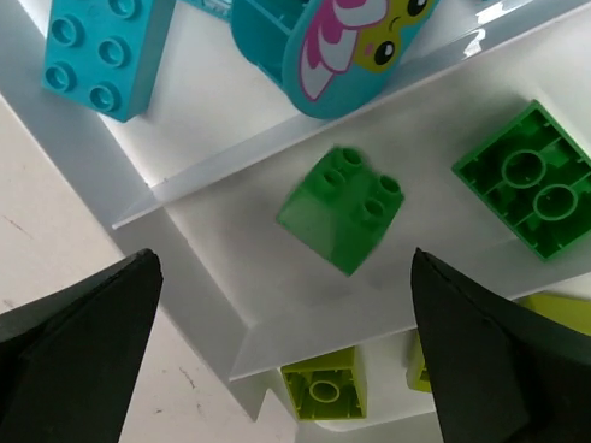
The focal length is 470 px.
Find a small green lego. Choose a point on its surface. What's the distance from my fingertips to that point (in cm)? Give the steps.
Where the fingertips would meet: at (284, 260), depth ~ 14.9 cm
Small green lego: at (342, 207), depth ~ 14.8 cm
Forward = object depth - fingertip depth = 14.8 - 14.9 = -0.1 cm
Right of the fingertips ~ 1.8 cm
Down from the fingertips ~ -1.7 cm
Straight-line distance = sqrt(forward**2 + right**2 + down**2) = sqrt((-0.1)**2 + 1.8**2 + (-1.7)**2) = 2.5 cm
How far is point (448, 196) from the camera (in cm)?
17.7
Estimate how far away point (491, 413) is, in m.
0.088
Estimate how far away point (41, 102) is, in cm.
16.1
